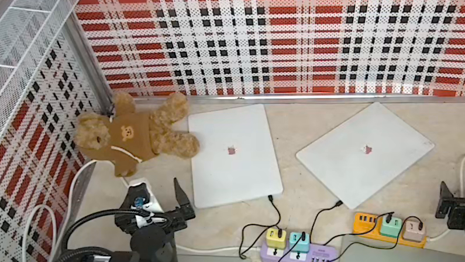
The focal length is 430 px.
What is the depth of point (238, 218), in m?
1.00
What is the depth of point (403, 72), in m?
1.25
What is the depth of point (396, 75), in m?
1.25
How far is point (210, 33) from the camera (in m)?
1.12
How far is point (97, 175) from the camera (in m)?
1.08
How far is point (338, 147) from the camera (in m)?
1.13
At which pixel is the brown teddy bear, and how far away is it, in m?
(126, 136), 1.047 m
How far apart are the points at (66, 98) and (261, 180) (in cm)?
53.1
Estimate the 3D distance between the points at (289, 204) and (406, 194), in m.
0.28
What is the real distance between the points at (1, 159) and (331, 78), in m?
0.83
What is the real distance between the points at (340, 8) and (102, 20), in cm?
59.4
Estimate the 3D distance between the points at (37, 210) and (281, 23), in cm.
71.1
